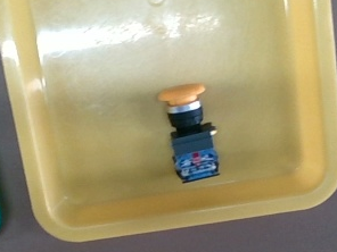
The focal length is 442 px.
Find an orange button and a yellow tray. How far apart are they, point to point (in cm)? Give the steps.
Orange button: at (188, 127), depth ~ 36.3 cm
Yellow tray: at (293, 31), depth ~ 36.7 cm
Offset in the image plane ~ 12.0 cm
Depth offset = 36.7 - 36.3 = 0.4 cm
Straight-line distance = sqrt(offset in the image plane**2 + depth offset**2) = sqrt(12.0**2 + 0.4**2) = 12.0 cm
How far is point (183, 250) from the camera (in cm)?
40.6
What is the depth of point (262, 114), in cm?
38.3
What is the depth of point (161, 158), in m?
0.393
